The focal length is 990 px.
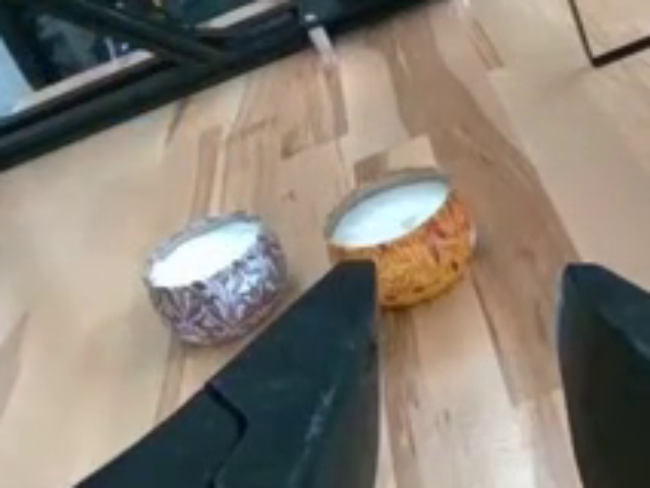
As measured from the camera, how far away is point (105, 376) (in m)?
0.48

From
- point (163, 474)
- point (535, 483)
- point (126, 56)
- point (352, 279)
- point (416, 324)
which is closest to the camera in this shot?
point (163, 474)

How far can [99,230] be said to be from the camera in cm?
62.2

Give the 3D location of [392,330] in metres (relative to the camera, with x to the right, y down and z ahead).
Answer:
(0.028, 0.035, 0.410)

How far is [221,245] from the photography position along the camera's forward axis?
458 millimetres

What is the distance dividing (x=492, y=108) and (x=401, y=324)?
0.18 meters

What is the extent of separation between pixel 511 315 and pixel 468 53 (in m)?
0.27

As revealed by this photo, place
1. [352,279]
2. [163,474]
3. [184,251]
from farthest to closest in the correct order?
[184,251], [352,279], [163,474]

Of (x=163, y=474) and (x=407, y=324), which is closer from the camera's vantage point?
(x=163, y=474)

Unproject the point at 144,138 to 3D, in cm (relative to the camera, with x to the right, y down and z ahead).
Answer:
(-13.0, -7.8, 72.8)

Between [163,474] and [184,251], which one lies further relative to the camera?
[184,251]

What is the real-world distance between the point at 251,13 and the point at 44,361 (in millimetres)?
441

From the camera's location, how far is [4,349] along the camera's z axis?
0.54 m

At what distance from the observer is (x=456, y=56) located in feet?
2.03

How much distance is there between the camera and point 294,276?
0.48 m

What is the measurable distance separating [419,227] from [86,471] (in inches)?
6.60

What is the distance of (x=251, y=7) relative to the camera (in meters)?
0.88

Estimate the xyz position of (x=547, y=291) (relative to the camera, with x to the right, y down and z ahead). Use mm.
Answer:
(89, 18, 390)

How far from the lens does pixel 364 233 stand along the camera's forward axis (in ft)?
1.35

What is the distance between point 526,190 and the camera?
456mm

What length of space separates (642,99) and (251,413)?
448mm

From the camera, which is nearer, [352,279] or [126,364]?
[352,279]

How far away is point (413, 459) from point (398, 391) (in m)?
0.04
